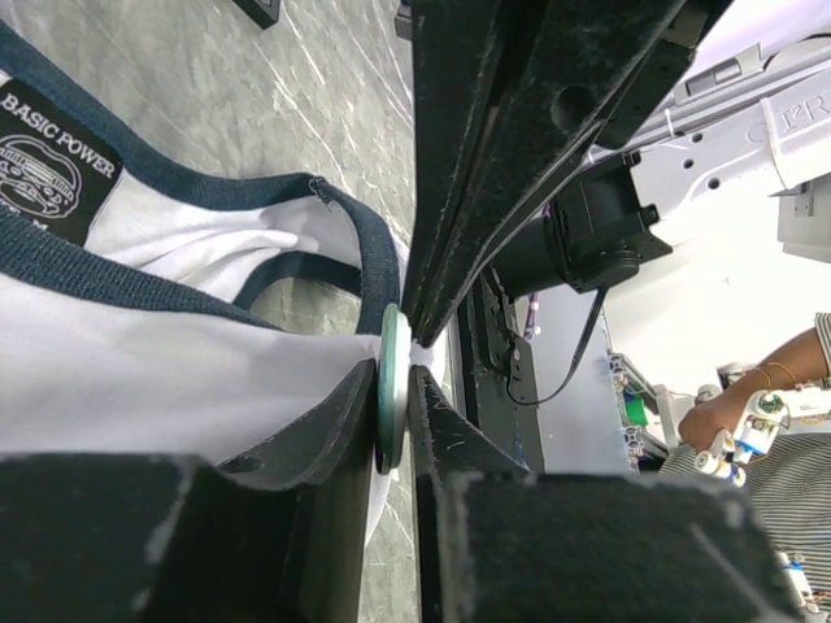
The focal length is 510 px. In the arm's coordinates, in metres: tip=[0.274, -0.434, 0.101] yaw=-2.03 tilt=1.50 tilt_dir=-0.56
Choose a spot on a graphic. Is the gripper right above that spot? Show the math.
Graphic: pixel (42, 182)
Going straight down, the gripper lands at: (217, 430)
Gap right in the picture ≈ -0.085 m
Gap up in the picture ≈ 0.053 m
Picture right, in the arm's axes = (cos(yaw), sin(yaw)) = (cos(-2.03), sin(-2.03)) = (-0.443, -0.896)
Picture up, in the arm's axes = (-sin(yaw), cos(yaw)) = (0.896, -0.443)
Move = gap right × picture right + gap up × picture up = -0.085 × (-0.443, -0.896) + 0.053 × (0.896, -0.443) = (0.085, 0.053) m
Target = tip + move = (0.274, -0.434) + (0.085, 0.053) = (0.359, -0.381) m
Length of the move = √(0.085² + 0.053²) = 0.100 m
Lined up (within 0.02 m)? 0.100 ≥ 0.02, so no
